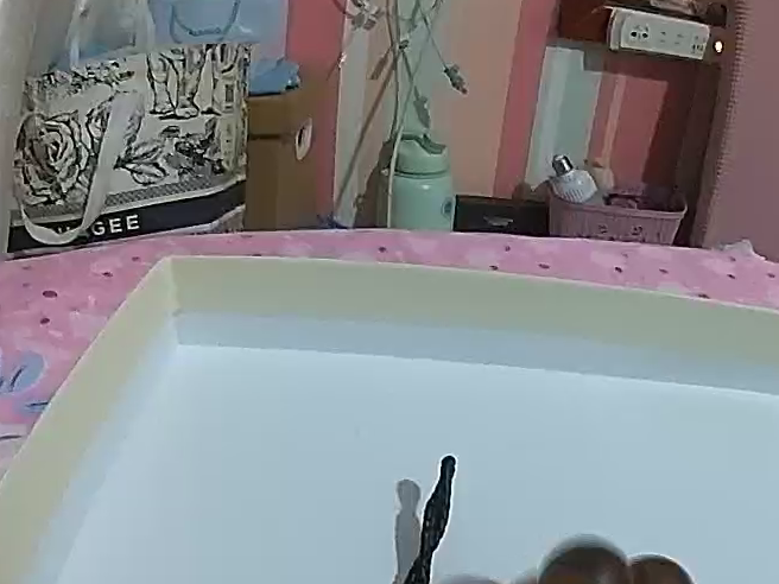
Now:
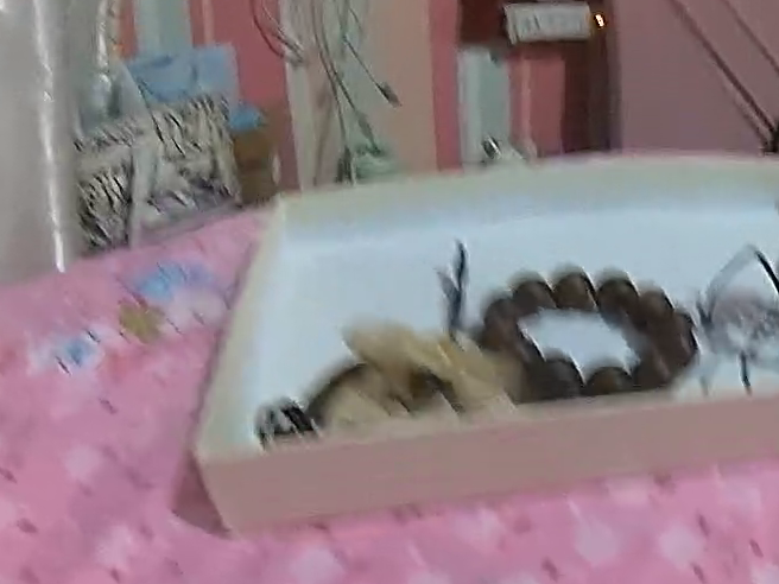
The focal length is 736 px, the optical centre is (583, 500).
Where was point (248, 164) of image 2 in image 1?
[264, 133]
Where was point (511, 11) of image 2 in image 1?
[618, 13]
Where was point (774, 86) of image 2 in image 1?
out of view
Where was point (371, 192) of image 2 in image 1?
[320, 276]
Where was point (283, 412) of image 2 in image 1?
out of view
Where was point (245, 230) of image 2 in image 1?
[131, 288]
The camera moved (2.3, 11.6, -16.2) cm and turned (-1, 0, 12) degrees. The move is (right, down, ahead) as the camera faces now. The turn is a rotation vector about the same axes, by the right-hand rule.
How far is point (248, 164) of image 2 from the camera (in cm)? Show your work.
Match in image 1: (264, 133)
Lens distortion: too large to triangulate
Estimated depth ≈ 81.3 cm
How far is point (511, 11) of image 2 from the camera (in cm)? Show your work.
Match in image 1: (618, 13)
Lens distortion: too large to triangulate
Estimated depth ≈ 99.4 cm
